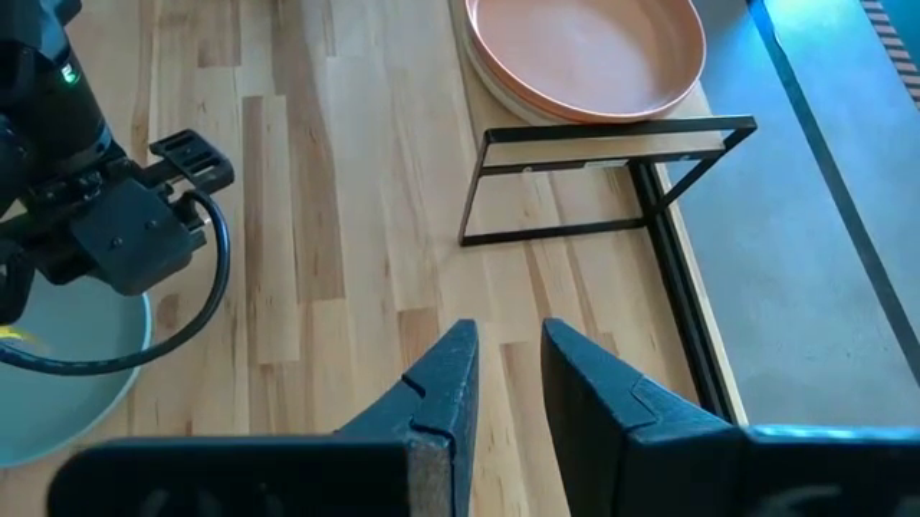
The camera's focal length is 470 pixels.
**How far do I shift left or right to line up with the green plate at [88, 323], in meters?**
Looks like 0.335 m left.

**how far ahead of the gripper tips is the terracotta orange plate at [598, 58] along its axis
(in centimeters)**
31.4 cm forward.

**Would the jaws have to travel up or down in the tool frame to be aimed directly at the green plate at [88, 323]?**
Shift down.

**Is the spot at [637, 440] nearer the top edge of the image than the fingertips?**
No.

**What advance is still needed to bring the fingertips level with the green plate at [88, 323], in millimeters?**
I'd say 251 mm.

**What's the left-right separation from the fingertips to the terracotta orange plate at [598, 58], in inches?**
3.7 in right.

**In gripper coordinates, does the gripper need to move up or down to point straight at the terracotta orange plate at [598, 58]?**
It's up in the gripper's frame.

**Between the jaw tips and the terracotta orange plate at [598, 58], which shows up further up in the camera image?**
In the camera image, the terracotta orange plate at [598, 58] appears further up.

